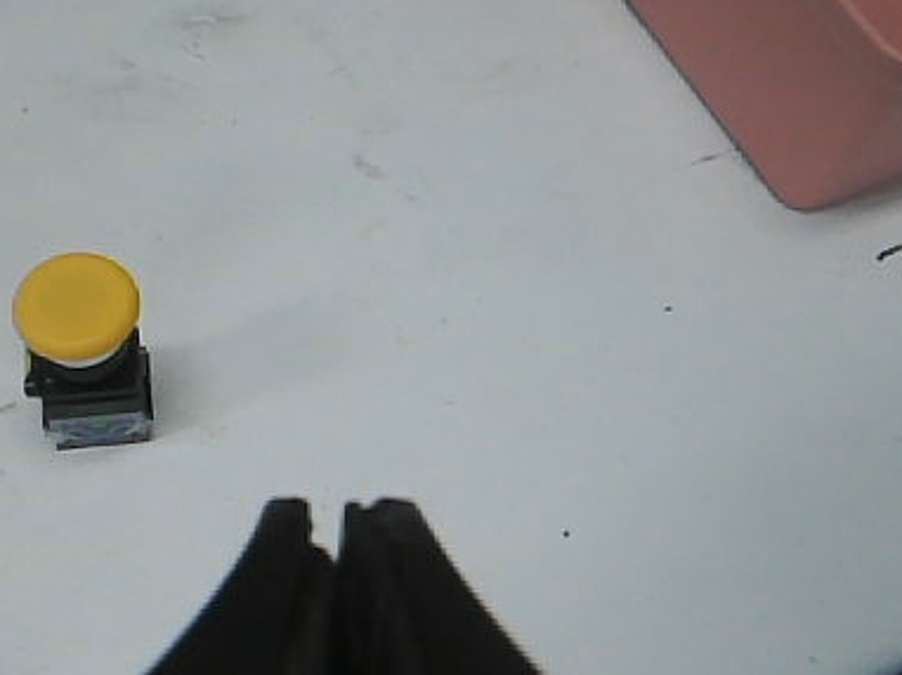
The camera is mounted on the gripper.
For my lab report, what is the width of the yellow-capped push button at column 76, row 307 (cm)? Just the number. Answer: 3.7
Checking: how far is the yellow-capped push button at column 76, row 307 from my camera right now (cm)? Just the number. Answer: 34.8
